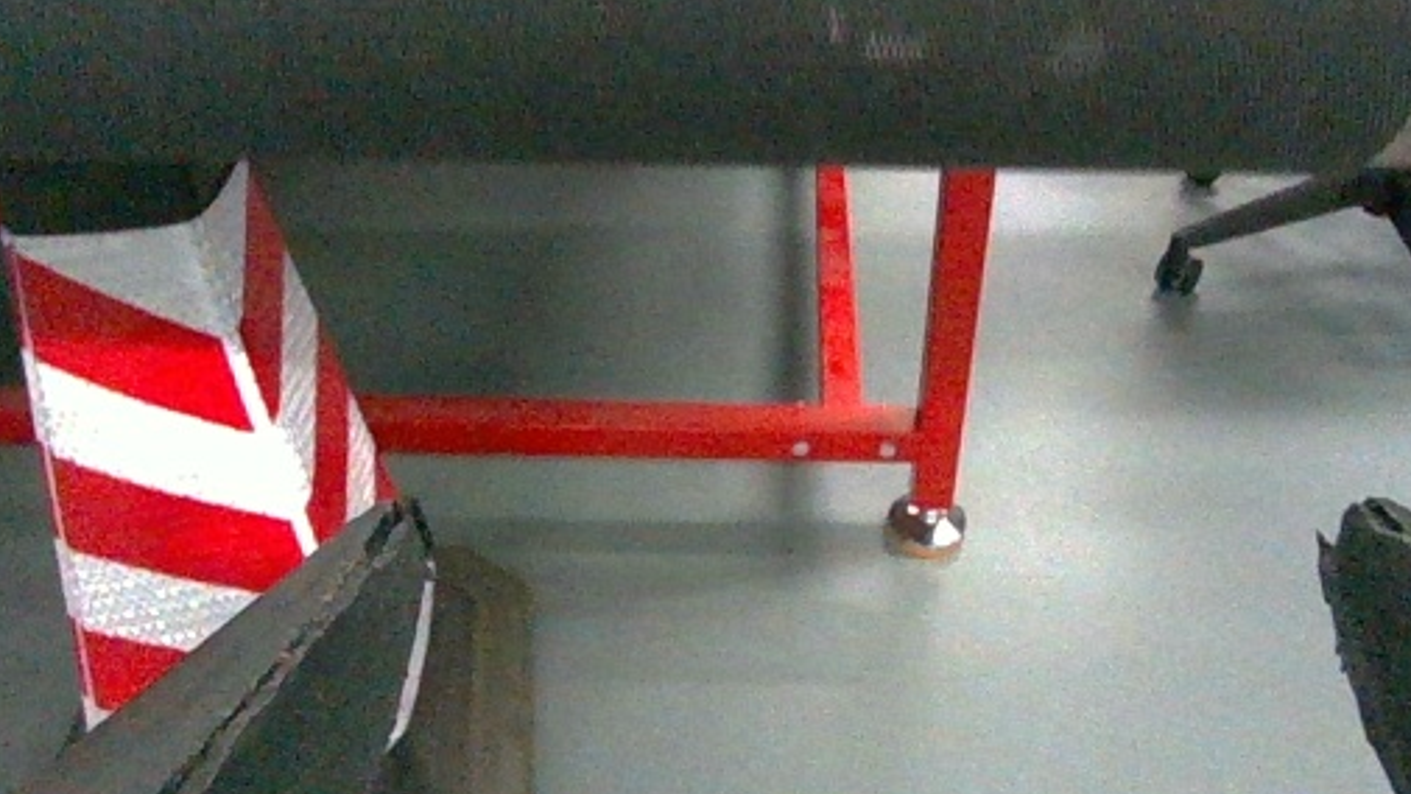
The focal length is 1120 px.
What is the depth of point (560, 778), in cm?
90.1
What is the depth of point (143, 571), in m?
0.706
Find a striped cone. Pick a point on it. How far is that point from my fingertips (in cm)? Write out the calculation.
Where the fingertips would meet: pixel (867, 527), depth ≈ 10.1 cm
Striped cone: pixel (199, 423), depth ≈ 67.5 cm
Ahead = object depth − fingertip depth = 67.5 − 10.1 = 57.4 cm
Right of the fingertips ≈ -35.5 cm
Down from the fingertips ≈ 6.8 cm
Total distance = √(ahead² + right² + down²) = √(57.4² + (-35.5)² + 6.8²) = 67.8 cm
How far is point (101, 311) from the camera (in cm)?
63.7
